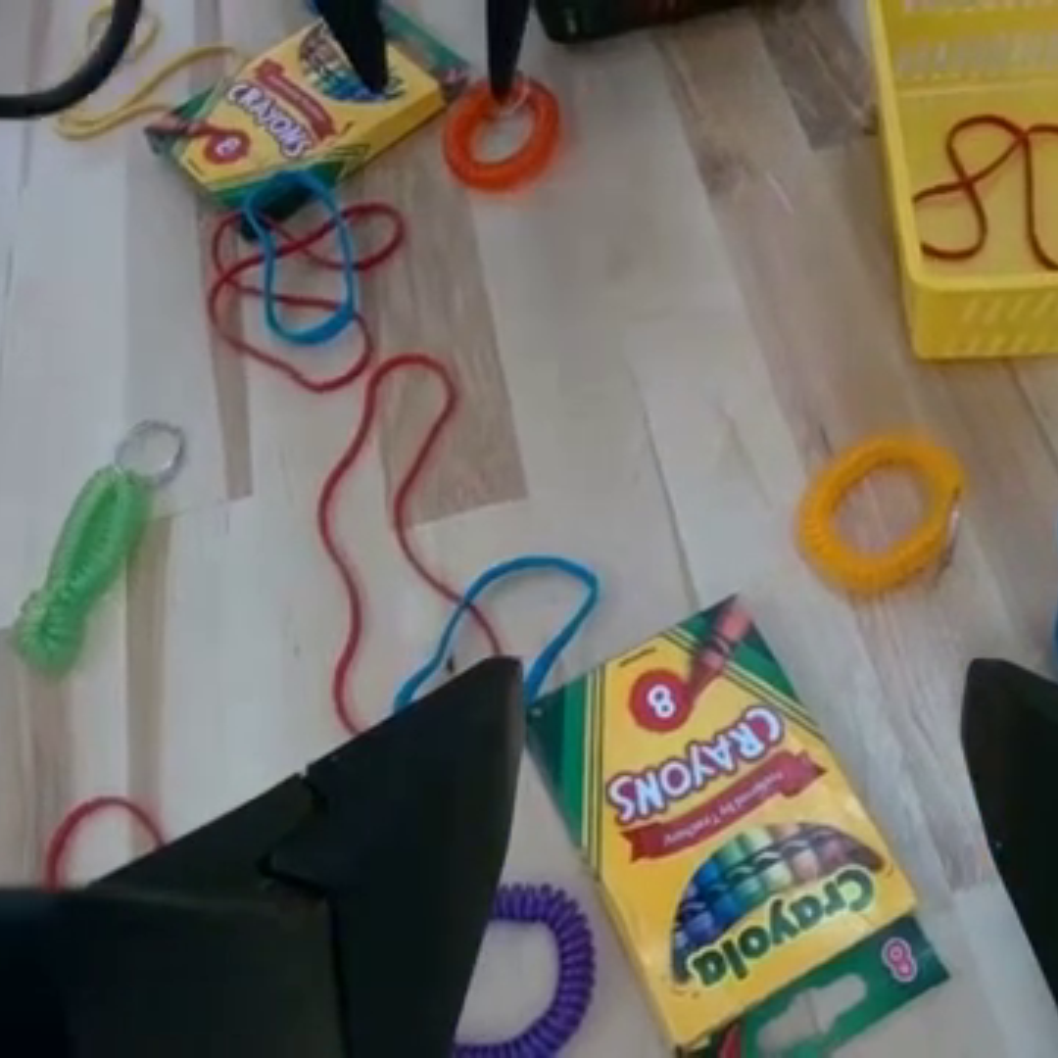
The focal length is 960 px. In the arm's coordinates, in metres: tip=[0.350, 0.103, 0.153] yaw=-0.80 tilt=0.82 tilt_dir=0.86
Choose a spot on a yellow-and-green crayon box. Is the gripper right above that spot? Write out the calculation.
Yellow-and-green crayon box: pixel (753, 880)
Going straight down, the gripper lands at: (745, 866)
Offset right in the image ≈ 0.002 m
Offset up in the image ≈ -0.004 m
Image right, in the arm's axes = (cos(yaw), sin(yaw)) = (cos(-0.80), sin(-0.80)) = (0.697, -0.717)
Image up, in the arm's axes = (-sin(yaw), cos(yaw)) = (0.717, 0.697)
Move = offset right * image right + offset up * image up = 0.002 * (0.697, -0.717) + (-0.004) * (0.717, 0.697) = (-0.001, -0.004) m
Target = tip + move = (0.350, 0.103) + (-0.001, -0.004) = (0.349, 0.099) m
Distance to move = sqrt((-0.001)^2 + (-0.004)^2) = 0.004 m
Lined up (within 0.02 m)? 0.004 < 0.02, so yes
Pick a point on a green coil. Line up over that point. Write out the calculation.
Green coil: pixel (107, 518)
Going straight down, the gripper lands at: (745, 866)
Offset right in the image ≈ -0.204 m
Offset up in the image ≈ 0.109 m
Image right, in the arm's axes = (cos(yaw), sin(yaw)) = (cos(-0.80), sin(-0.80)) = (0.697, -0.717)
Image up, in the arm's axes = (-sin(yaw), cos(yaw)) = (0.717, 0.697)
Move = offset right * image right + offset up * image up = -0.204 * (0.697, -0.717) + 0.109 * (0.717, 0.697) = (-0.064, 0.222) m
Target = tip + move = (0.350, 0.103) + (-0.064, 0.222) = (0.286, 0.325) m
Distance to move = sqrt((-0.064)^2 + 0.222^2) = 0.231 m
Lined up before the move (within 0.02 m)? 0.231 >= 0.02, so no
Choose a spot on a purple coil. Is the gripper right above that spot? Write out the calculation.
Purple coil: pixel (530, 906)
Going straight down, the gripper lands at: (745, 866)
Offset right in the image ≈ -0.057 m
Offset up in the image ≈ -0.009 m
Image right, in the arm's axes = (cos(yaw), sin(yaw)) = (cos(-0.80), sin(-0.80)) = (0.697, -0.717)
Image up, in the arm's axes = (-sin(yaw), cos(yaw)) = (0.717, 0.697)
Move = offset right * image right + offset up * image up = -0.057 * (0.697, -0.717) + (-0.009) * (0.717, 0.697) = (-0.046, 0.035) m
Target = tip + move = (0.350, 0.103) + (-0.046, 0.035) = (0.304, 0.138) m
Distance to move = sqrt((-0.046)^2 + 0.035^2) = 0.058 m
Lined up (within 0.02 m)? 0.058 >= 0.02, so no
